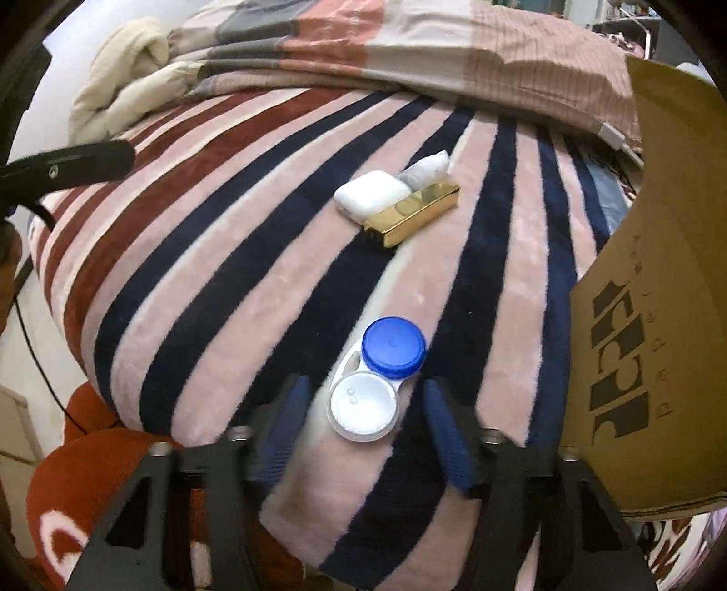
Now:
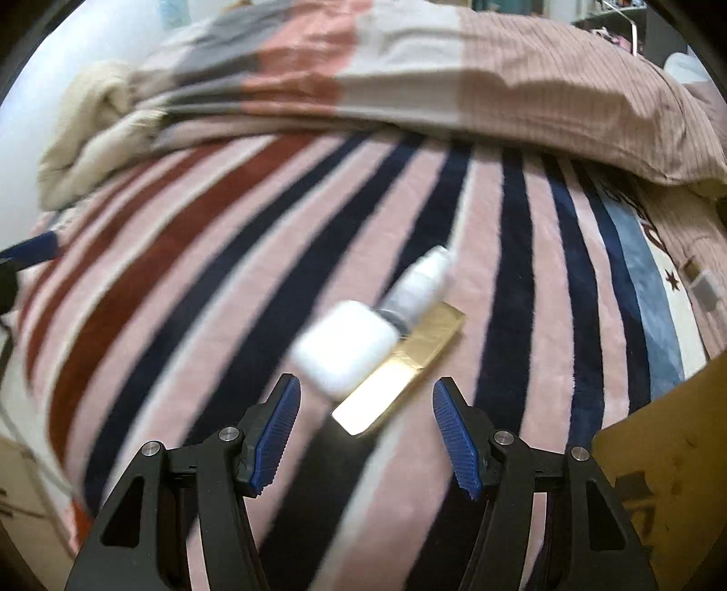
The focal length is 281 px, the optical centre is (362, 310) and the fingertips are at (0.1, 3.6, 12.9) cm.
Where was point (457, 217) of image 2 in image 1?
[456, 146]
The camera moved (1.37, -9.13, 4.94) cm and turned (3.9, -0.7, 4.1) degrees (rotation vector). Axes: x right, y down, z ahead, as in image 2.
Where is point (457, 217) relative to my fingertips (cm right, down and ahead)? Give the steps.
Match in image 1: (456, 146)
Lens distortion: too large to triangulate
Depth by eye ≈ 22.3 cm
Right of the camera ≈ 8.3 cm
Down from the camera ≈ -8.0 cm
Offset = (right, down, depth) - fingertips = (8.3, -8.0, 22.3) - (0.1, 3.6, 12.9) = (8.2, -11.6, 9.4) cm
Between the fingers? no
